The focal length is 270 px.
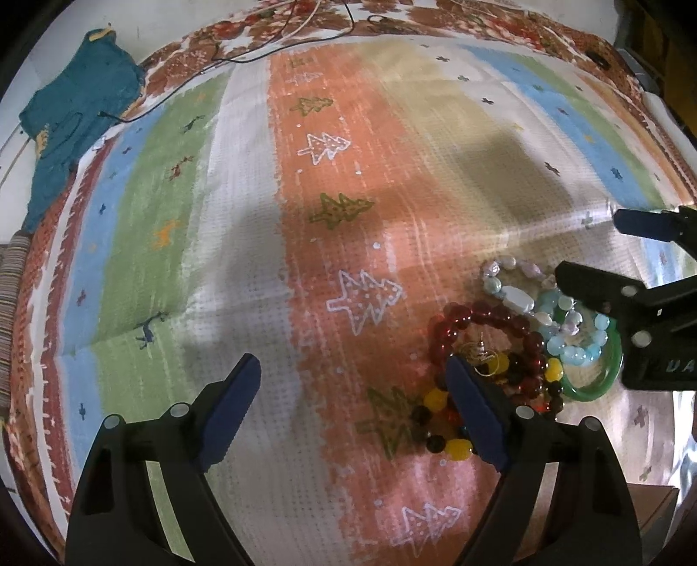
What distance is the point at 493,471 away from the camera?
0.349 ft

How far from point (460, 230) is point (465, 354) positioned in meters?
0.076

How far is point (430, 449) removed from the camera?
111 millimetres

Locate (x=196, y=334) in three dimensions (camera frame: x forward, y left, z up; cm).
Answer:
(13.8, 9.4, -2.8)

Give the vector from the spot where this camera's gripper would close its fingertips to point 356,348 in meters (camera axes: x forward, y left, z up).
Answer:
(0.007, -0.002, 0.002)

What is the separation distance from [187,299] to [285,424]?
98 millimetres

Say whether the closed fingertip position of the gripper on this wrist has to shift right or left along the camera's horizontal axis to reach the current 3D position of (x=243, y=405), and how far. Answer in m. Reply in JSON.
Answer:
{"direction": "left", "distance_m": 0.044}

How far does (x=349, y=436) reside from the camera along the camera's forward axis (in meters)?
0.118

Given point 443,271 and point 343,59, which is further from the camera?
point 343,59

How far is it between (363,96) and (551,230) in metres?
0.210

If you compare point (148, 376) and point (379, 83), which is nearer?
point (148, 376)

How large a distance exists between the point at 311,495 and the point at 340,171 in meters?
0.205

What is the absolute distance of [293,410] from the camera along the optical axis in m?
0.124

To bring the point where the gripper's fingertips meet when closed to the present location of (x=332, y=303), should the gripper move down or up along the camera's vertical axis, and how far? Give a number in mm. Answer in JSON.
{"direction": "up", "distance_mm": 26}

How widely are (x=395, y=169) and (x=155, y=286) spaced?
7.65 inches

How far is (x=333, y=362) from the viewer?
134 millimetres

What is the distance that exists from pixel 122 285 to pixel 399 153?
0.247 metres

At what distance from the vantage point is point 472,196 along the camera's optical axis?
0.546ft

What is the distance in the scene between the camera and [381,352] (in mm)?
137

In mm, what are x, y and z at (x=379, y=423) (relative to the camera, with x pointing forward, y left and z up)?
(121, -13, -68)

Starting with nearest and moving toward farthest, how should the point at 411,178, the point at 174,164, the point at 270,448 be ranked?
the point at 270,448 → the point at 411,178 → the point at 174,164

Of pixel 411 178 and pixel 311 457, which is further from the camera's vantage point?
pixel 411 178

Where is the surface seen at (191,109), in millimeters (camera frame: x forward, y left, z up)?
(246, 212, 234)

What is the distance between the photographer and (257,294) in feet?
0.481

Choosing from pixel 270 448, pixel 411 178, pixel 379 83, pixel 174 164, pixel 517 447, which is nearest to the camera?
pixel 517 447

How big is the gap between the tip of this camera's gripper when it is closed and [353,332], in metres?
0.014

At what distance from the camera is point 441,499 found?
102mm
